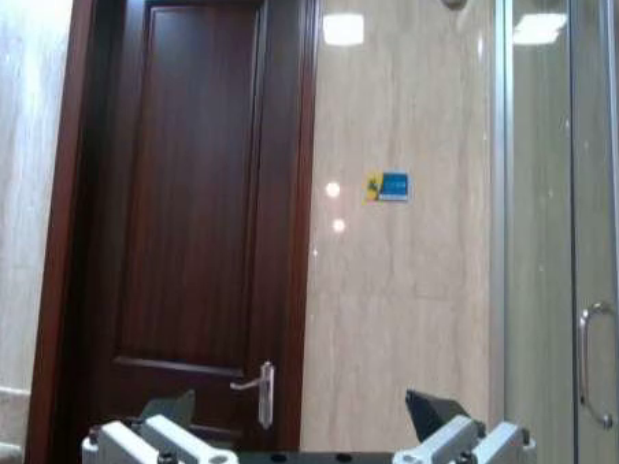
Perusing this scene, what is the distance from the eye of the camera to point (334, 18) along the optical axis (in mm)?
1426

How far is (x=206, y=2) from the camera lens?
1574 millimetres

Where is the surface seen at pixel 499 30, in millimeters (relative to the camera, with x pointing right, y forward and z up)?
(548, 1352, 438)

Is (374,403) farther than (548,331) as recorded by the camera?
Yes

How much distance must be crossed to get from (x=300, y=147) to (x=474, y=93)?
1.714 ft

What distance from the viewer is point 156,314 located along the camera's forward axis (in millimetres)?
1401

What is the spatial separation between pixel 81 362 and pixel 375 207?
39.49 inches

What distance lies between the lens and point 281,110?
1.486 m

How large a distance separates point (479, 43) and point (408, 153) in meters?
0.334

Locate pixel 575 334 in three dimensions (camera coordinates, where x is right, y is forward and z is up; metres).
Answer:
(0.490, 0.850, -0.143)

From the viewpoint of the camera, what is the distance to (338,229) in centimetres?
131.2

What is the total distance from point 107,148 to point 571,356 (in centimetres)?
140.8

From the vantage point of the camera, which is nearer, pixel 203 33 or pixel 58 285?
pixel 58 285

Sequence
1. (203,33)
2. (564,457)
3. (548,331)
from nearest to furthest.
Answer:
(564,457)
(548,331)
(203,33)

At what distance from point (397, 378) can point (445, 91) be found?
0.647 metres

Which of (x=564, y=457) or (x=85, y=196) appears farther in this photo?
(x=85, y=196)

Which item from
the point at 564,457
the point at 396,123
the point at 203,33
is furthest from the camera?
the point at 203,33

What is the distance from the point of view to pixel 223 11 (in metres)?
1.564

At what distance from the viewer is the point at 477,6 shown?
140.1 cm

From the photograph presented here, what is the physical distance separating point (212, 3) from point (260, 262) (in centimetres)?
71.8

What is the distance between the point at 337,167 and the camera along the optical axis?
134.4 cm

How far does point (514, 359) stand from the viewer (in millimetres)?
1145

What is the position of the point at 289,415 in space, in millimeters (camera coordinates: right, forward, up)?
(-55, 1203, -375)
